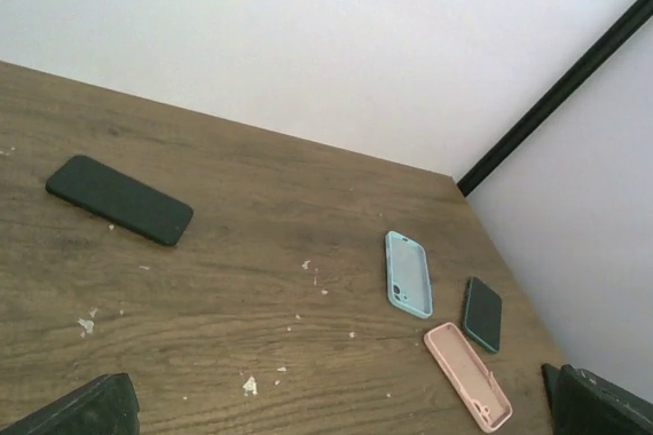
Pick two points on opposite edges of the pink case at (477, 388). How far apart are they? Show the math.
True span: about 15.4 cm
Edges: (438, 327), (501, 424)
Span in pixels = sqrt((501 - 438)^2 + (424 - 327)^2) = 116 px
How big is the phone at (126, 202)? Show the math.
True span: about 14.6 cm
Edges: (58, 170), (183, 229)
Span in pixels = sqrt((183 - 58)^2 + (229 - 170)^2) = 138 px
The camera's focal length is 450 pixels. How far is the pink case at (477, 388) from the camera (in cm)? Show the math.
Distance = focal length * true span / span in pixels = 450 * 15.4 / 116 = 59.7 cm
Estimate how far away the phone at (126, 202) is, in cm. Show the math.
Distance = focal length * true span / span in pixels = 450 * 14.6 / 138 = 47.6 cm
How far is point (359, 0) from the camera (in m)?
0.636
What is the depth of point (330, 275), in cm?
62.1
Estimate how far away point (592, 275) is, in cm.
83.3
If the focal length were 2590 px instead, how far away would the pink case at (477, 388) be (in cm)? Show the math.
Distance = focal length * true span / span in pixels = 2590 * 15.4 / 116 = 343.8 cm
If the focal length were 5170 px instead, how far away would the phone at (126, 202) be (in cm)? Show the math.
Distance = focal length * true span / span in pixels = 5170 * 14.6 / 138 = 547.0 cm
